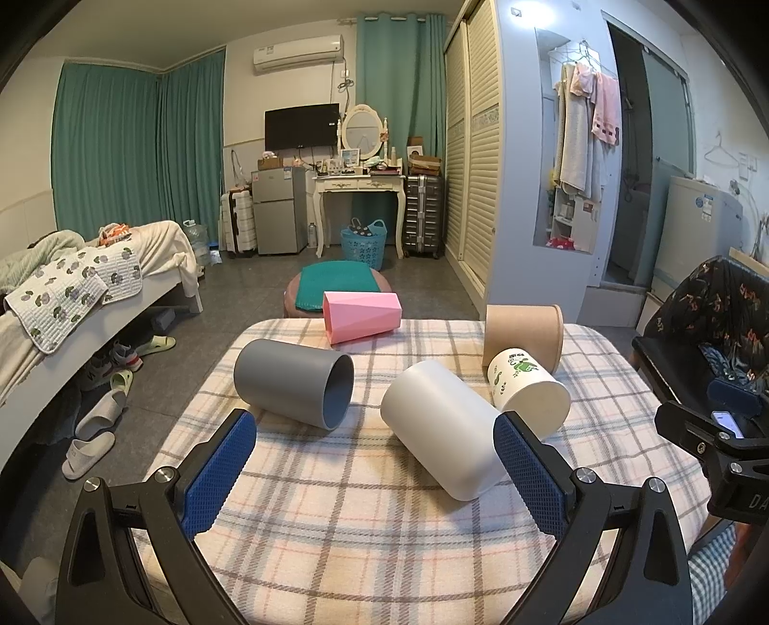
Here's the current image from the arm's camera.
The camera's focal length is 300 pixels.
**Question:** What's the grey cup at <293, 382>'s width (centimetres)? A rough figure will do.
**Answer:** 7 cm

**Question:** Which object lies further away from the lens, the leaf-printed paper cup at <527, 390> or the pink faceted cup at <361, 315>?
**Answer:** The pink faceted cup

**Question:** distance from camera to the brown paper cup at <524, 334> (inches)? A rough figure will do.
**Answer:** 11 in

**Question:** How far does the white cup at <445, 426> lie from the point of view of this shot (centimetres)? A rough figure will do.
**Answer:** 19 cm

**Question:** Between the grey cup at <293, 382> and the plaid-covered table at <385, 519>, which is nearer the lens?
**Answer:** The plaid-covered table

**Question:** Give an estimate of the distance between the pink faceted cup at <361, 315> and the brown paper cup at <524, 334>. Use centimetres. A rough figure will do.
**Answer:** 20 cm

